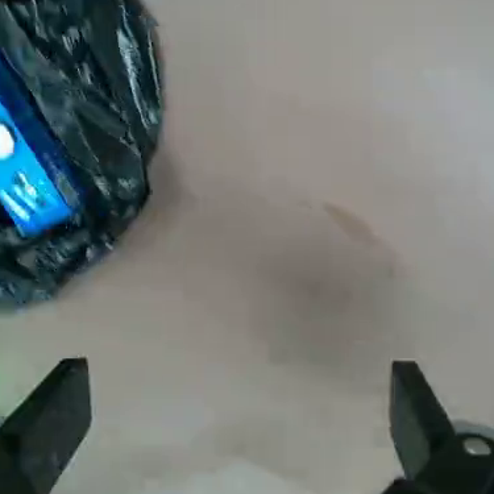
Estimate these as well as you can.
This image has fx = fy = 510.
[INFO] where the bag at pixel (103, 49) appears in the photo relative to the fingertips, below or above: above
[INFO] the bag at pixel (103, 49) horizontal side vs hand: left
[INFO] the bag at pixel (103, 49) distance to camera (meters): 0.44
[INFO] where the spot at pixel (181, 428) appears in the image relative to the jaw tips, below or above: below
